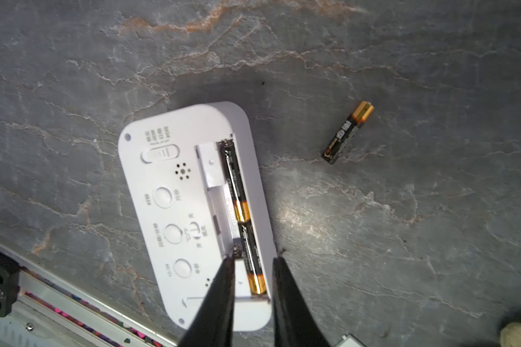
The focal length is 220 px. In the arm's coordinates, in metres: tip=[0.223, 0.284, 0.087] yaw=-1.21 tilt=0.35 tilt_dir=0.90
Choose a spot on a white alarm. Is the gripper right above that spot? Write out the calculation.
White alarm: at (188, 154)
Where the gripper would land: (268, 209)
Error right in the image ~ -0.043 m
Error up in the image ~ 0.043 m
Image right, in the arm's axes = (cos(yaw), sin(yaw)) = (cos(-1.21), sin(-1.21)) = (0.353, -0.936)
Image up, in the arm's axes = (-sin(yaw), cos(yaw)) = (0.936, 0.353)
Move = error right * image right + error up * image up = -0.043 * (0.353, -0.936) + 0.043 * (0.936, 0.353) = (0.025, 0.055) m
Goal = tip + move = (0.223, 0.284) + (0.025, 0.055) = (0.248, 0.339) m
Distance to move = sqrt(0.025**2 + 0.055**2) = 0.060 m
Lined up (within 0.02 m)? 0.060 >= 0.02, so no
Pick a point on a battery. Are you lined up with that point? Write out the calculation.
Battery: at (356, 118)
Where the gripper would land: (268, 209)
Error right in the image ~ 0.055 m
Error up in the image ~ 0.061 m
Image right, in the arm's axes = (cos(yaw), sin(yaw)) = (cos(-1.21), sin(-1.21)) = (0.353, -0.936)
Image up, in the arm's axes = (-sin(yaw), cos(yaw)) = (0.936, 0.353)
Move = error right * image right + error up * image up = 0.055 * (0.353, -0.936) + 0.061 * (0.936, 0.353) = (0.077, -0.030) m
Goal = tip + move = (0.223, 0.284) + (0.077, -0.030) = (0.300, 0.254) m
Distance to move = sqrt(0.077**2 + (-0.030)**2) = 0.083 m
Lined up (within 0.02 m)? 0.083 >= 0.02, so no
